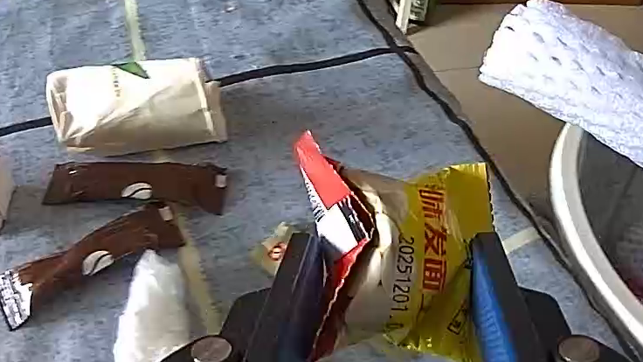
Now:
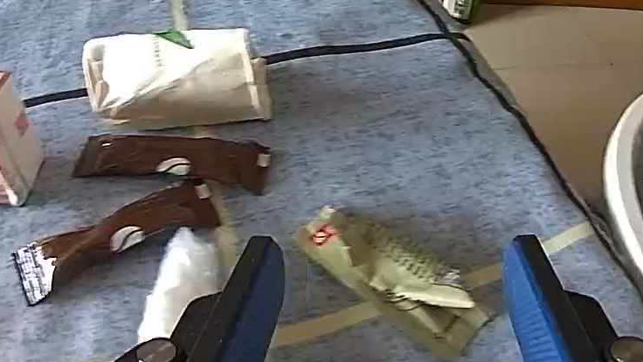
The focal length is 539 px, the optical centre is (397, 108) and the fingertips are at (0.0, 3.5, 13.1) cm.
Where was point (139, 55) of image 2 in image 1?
[99, 86]
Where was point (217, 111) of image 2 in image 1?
[175, 136]
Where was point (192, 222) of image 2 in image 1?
[156, 244]
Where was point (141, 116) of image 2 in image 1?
[104, 144]
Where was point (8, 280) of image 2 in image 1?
out of view
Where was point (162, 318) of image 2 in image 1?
[135, 337]
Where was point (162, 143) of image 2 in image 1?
[125, 169]
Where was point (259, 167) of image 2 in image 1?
[218, 188]
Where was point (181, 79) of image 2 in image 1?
[139, 107]
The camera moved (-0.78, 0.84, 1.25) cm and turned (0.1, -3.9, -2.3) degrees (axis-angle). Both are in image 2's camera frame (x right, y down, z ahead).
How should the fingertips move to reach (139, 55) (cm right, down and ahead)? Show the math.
In image 1: (99, 86)
Lens distortion: noticeable, but triangulation still works here
Corrected for the turn = (99, 86) rotated by (-0.1, 3.9, 2.3) degrees = (146, 77)
Shift in y = 77 - 55 = 22 px
Pixels from centre = 77 - 108 = -31 px
Depth = (focal length · move down - pixels from centre · move ahead) / shift = (539 · 0.84 - (-31) · 1.25) / 22 = (452.76 - (-38.75)) / 22 = 491.51 / 22 = 22.3 cm
Right of the camera ≈ -11.7 cm
Down from the camera ≈ -2.4 cm
From the fingertips = (right, down, depth) - fingertips = (-11.7, -2.4, 22.3) - (0.0, 3.5, 13.1) = (-11.7, -5.9, 9.2) cm
Would the fingertips close on that exact spot? no
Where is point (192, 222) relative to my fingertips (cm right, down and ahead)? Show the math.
In image 1: (156, 244)
Lens distortion: too large to triangulate
Depth ≈ 20.3 cm
Right of the camera ≈ -8.3 cm
Down from the camera ≈ 4.6 cm
From the fingertips = (right, down, depth) - fingertips = (-8.3, 4.6, 20.3) - (0.0, 3.5, 13.1) = (-8.3, 1.1, 7.2) cm
Would the fingertips close on that exact spot? no
